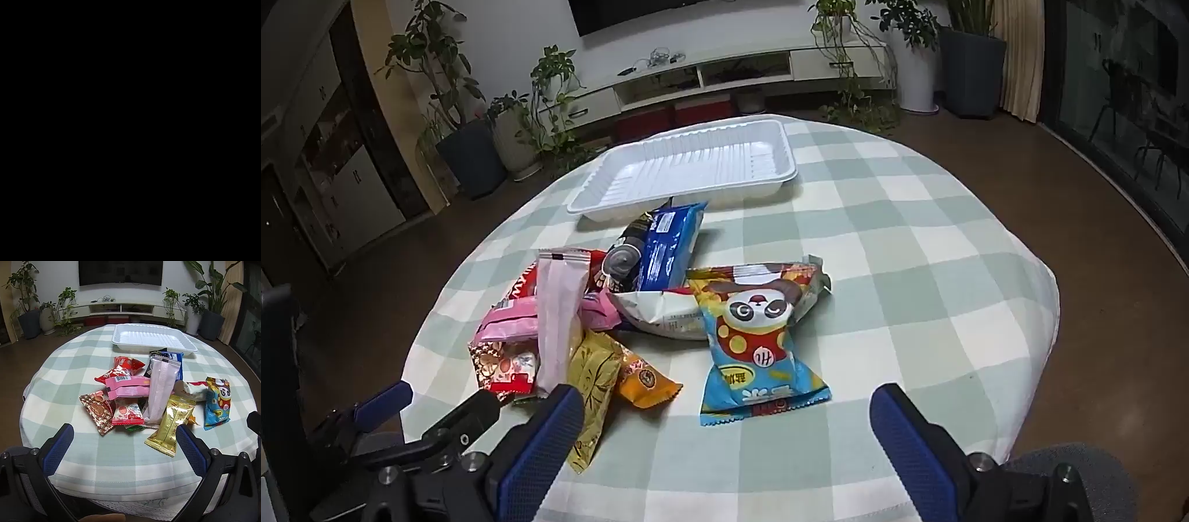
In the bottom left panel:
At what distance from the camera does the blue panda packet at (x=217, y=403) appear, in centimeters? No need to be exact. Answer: Depth: 19 centimeters.
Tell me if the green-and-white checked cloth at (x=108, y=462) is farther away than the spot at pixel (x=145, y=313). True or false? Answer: False.
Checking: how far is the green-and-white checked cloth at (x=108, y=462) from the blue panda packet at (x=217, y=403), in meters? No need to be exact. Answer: Somewhere around 0.21 meters.
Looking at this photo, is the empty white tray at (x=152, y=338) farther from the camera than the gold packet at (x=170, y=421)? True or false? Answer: True.
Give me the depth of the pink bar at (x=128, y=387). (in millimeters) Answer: I'd say 178 millimeters.
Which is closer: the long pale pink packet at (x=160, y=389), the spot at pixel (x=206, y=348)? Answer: The long pale pink packet at (x=160, y=389) is nearer the lens.
